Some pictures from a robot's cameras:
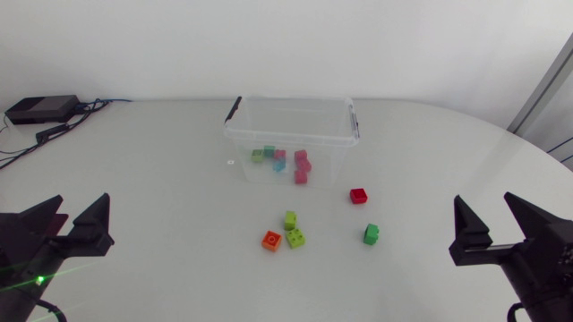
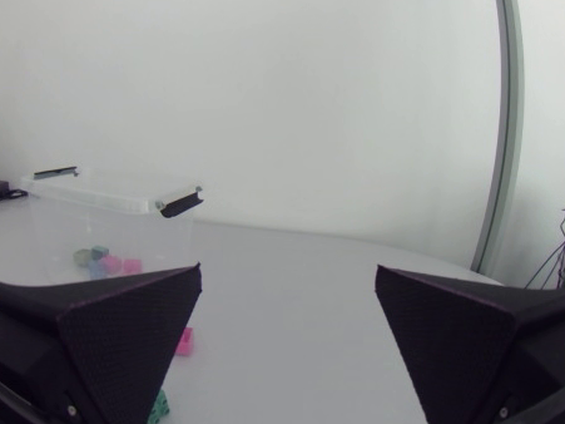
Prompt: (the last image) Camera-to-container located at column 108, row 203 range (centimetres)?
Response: 27.5 centimeters

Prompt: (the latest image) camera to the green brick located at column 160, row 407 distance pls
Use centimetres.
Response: 20.2 centimeters

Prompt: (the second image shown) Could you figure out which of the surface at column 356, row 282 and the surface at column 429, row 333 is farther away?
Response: the surface at column 356, row 282

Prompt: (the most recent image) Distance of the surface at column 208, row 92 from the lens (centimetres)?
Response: 72.4 centimeters

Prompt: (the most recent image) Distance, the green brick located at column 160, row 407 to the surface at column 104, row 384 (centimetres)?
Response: 22.3 centimeters

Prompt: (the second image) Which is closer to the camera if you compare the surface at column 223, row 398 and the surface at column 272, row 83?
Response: the surface at column 223, row 398

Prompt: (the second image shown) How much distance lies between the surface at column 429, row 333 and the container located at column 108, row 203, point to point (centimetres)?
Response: 31.6 centimeters

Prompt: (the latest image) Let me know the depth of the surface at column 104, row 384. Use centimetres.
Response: 4.6 centimeters

